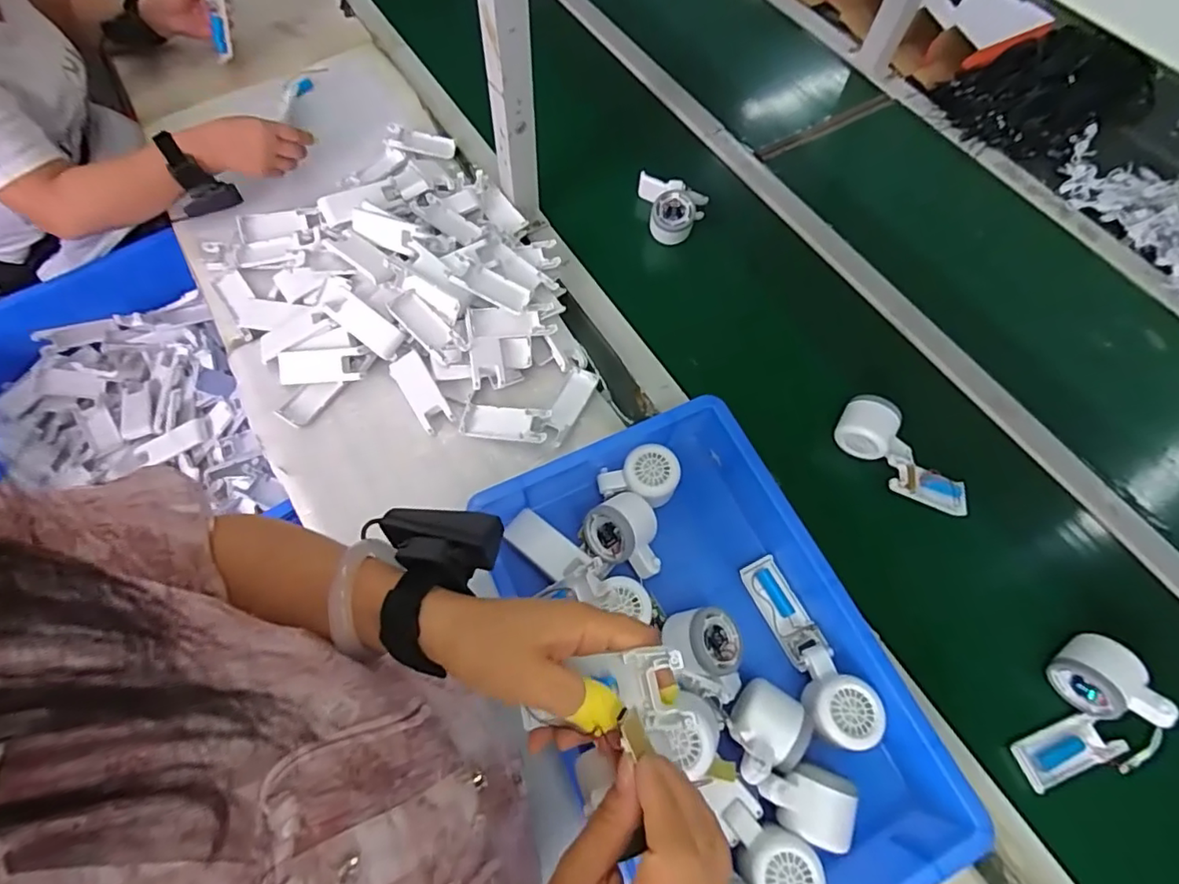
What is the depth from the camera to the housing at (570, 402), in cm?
67.0
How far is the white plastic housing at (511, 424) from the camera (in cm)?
66.7
